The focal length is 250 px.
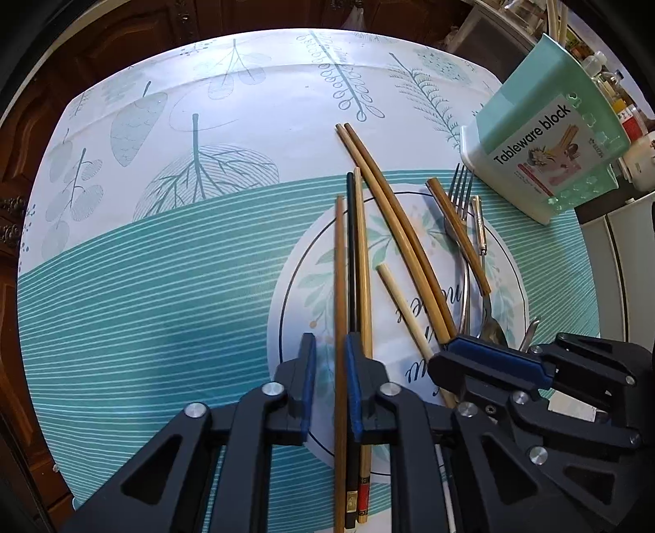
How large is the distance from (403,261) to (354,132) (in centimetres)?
9.7

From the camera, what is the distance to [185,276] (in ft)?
0.408

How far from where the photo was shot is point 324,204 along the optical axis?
0.476 ft

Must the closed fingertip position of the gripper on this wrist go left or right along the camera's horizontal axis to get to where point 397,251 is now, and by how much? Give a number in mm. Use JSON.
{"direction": "right", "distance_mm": 43}

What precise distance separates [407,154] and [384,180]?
40 mm

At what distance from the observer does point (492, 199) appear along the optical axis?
6.84 inches

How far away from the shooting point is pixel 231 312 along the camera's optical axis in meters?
0.126

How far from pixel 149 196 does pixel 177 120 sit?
6.9 centimetres

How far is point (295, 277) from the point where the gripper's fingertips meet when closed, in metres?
0.039

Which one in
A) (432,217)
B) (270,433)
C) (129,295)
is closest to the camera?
(270,433)

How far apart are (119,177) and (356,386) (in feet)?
0.654

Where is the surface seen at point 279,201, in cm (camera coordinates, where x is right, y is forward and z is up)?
(-2.7, 14.1, 4.4)

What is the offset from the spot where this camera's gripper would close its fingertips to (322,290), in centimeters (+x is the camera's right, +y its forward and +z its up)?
(-0.2, 0.5, 2.8)

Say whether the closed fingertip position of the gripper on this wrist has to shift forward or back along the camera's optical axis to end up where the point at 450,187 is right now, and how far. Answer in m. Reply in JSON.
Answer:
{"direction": "forward", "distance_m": 0.033}

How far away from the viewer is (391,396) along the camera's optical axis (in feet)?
0.251

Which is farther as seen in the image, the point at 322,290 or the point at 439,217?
the point at 439,217

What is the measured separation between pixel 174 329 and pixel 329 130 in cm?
16.2

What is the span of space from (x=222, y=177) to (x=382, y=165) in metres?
0.106

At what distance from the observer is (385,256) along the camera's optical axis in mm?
146

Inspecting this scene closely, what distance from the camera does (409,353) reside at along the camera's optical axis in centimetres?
13.7

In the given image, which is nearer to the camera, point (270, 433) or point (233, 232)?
point (270, 433)

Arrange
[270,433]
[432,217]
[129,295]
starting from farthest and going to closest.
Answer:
[432,217] > [129,295] > [270,433]

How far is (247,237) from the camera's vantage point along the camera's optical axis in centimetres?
13.4

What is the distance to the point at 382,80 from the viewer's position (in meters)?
0.181

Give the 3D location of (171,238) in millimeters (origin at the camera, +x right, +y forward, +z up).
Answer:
(-90, 126, 23)

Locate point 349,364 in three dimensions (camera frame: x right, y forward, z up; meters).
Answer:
(0.010, 0.102, -0.037)
